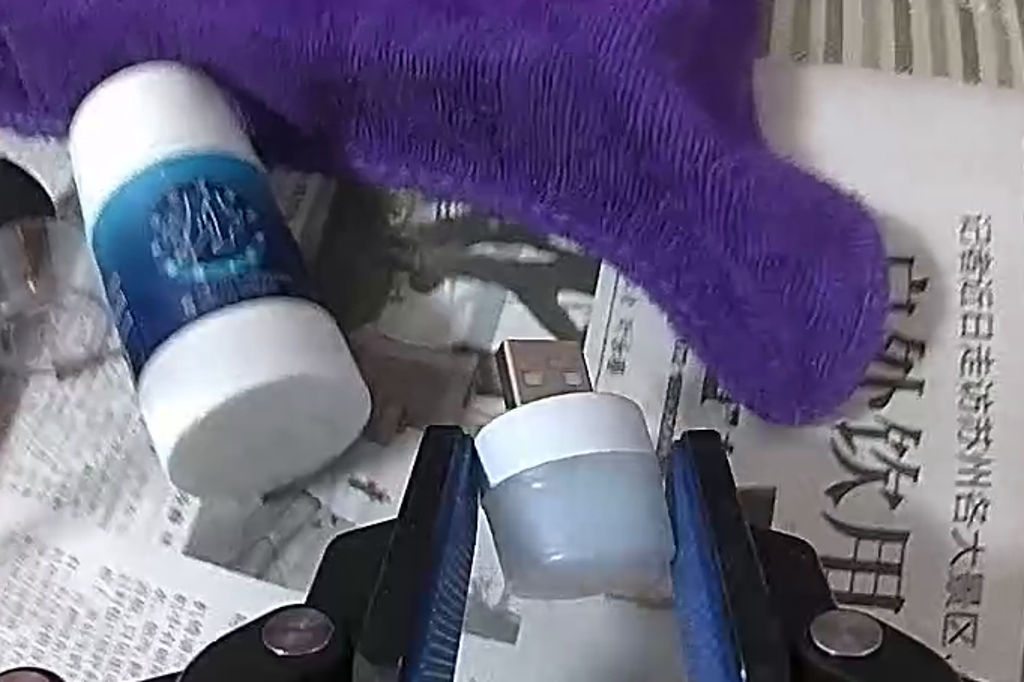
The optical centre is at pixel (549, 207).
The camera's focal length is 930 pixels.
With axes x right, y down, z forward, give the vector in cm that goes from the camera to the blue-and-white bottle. (-5.8, 0.5, 13.6)
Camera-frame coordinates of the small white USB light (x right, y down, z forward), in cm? (-0.1, 3.4, 11.1)
